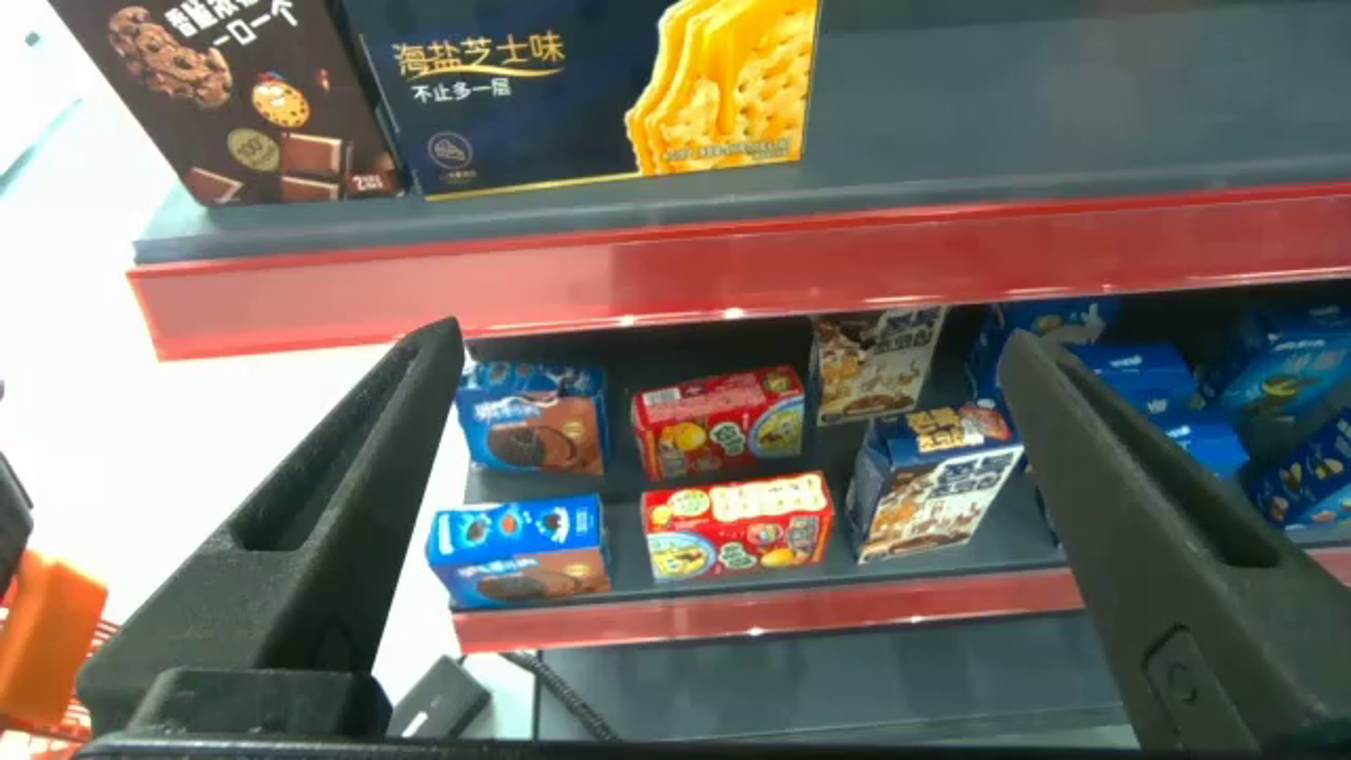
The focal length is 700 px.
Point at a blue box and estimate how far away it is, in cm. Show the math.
Location: (514, 549)
Opposite edges: (430, 562), (602, 542)
Size in the image = √((602 − 430)² + (562 − 542)²) = 173 px
True size ≈ 12.0 cm
Depth = focal length × true size / size in the image = 700 × 12.0 / 173 = 48.6 cm
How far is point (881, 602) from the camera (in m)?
0.549
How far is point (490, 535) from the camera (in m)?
0.486
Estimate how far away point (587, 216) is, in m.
0.245
